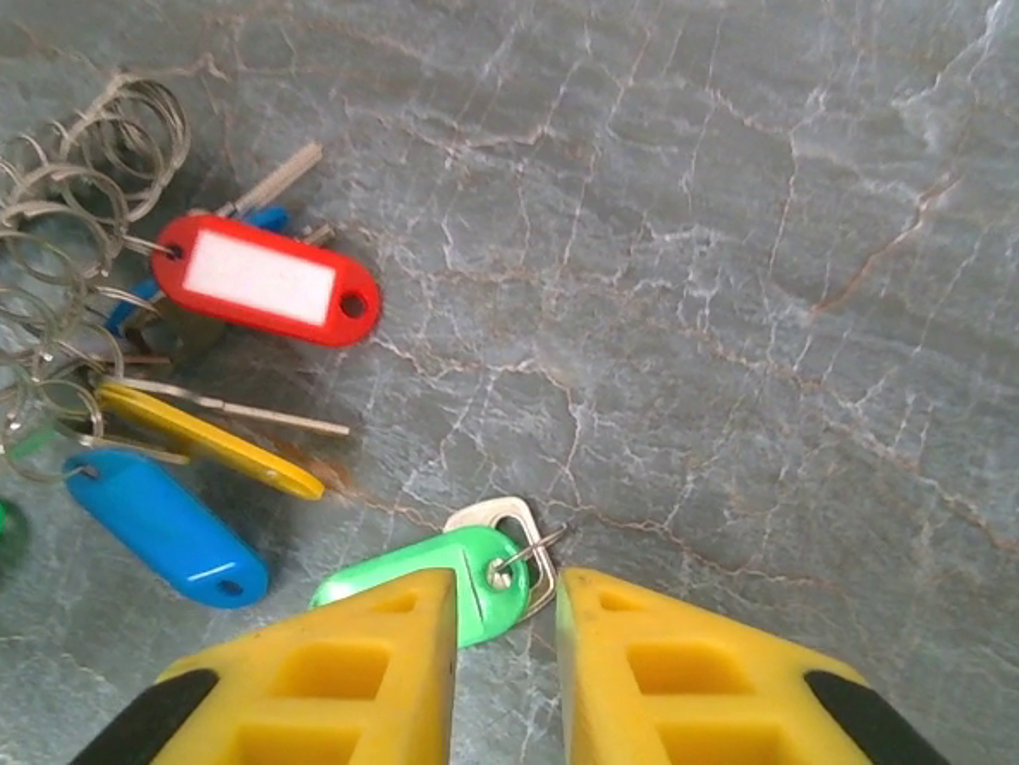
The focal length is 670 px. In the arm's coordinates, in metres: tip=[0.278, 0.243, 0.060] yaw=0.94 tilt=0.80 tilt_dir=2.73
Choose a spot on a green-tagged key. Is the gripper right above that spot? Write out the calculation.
Green-tagged key: at (483, 557)
Where the gripper would land: (556, 591)
Offset right in the picture ≈ -0.015 m
Offset up in the picture ≈ 0.007 m
Picture right, in the arm's axes = (cos(yaw), sin(yaw)) = (cos(0.94), sin(0.94)) = (0.590, 0.808)
Picture up, in the arm's axes = (-sin(yaw), cos(yaw)) = (-0.808, 0.590)
Move = offset right × picture right + offset up × picture up = -0.015 × (0.590, 0.808) + 0.007 × (-0.808, 0.590) = (-0.015, -0.008) m
Target = tip + move = (0.278, 0.243) + (-0.015, -0.008) = (0.263, 0.235) m
Distance to move = √((-0.015)² + (-0.008)²) = 0.017 m
Lined up (within 0.02 m)? 0.017 < 0.02, so yes
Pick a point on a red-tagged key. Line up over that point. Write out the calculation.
Red-tagged key: at (231, 270)
Where the gripper would land: (556, 591)
Offset right in the picture ≈ -0.068 m
Offset up in the picture ≈ 0.067 m
Picture right, in the arm's axes = (cos(yaw), sin(yaw)) = (cos(0.94), sin(0.94)) = (0.590, 0.808)
Picture up, in the arm's axes = (-sin(yaw), cos(yaw)) = (-0.808, 0.590)
Move = offset right × picture right + offset up × picture up = -0.068 × (0.590, 0.808) + 0.067 × (-0.808, 0.590) = (-0.094, -0.015) m
Target = tip + move = (0.278, 0.243) + (-0.094, -0.015) = (0.184, 0.228) m
Distance to move = √((-0.094)² + (-0.015)²) = 0.095 m
Lined up to begin with (within 0.02 m)? 0.095 ≥ 0.02, so no
